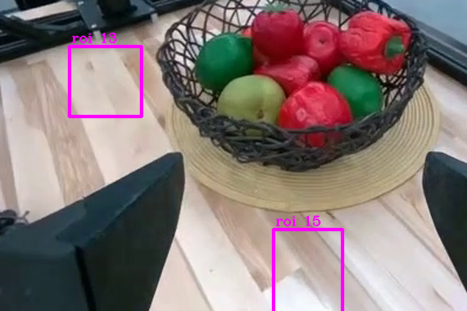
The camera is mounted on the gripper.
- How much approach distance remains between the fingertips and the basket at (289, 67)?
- 0.355 meters
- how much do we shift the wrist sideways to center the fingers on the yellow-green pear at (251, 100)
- Left by 0.033 meters
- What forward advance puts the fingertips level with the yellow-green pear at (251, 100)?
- 0.304 meters
